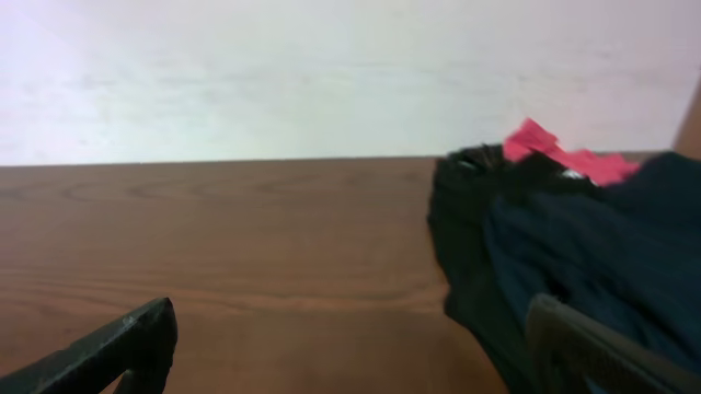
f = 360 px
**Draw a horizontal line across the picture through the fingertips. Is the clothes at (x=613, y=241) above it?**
Yes.

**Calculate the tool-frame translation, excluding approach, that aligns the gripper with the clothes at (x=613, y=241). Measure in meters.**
You'd move 0.264 meters to the right and 0.116 meters down.

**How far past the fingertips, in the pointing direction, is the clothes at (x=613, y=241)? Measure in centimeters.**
The clothes at (x=613, y=241): 23.0 centimeters.

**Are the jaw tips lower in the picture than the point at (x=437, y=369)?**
No.

